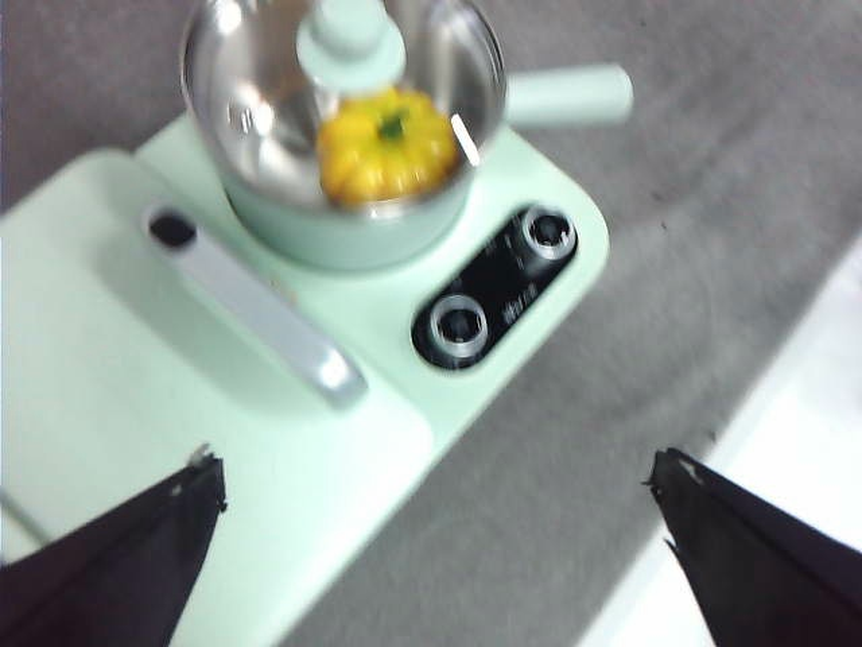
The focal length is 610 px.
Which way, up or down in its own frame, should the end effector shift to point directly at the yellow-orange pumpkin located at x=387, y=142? up
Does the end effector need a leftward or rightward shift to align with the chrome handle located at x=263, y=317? left
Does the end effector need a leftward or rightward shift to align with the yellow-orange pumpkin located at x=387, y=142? left
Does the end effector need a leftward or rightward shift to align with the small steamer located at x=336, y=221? left
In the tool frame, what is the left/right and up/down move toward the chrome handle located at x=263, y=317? left by 8.4 cm and down by 2.6 cm
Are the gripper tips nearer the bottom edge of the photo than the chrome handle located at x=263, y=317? yes
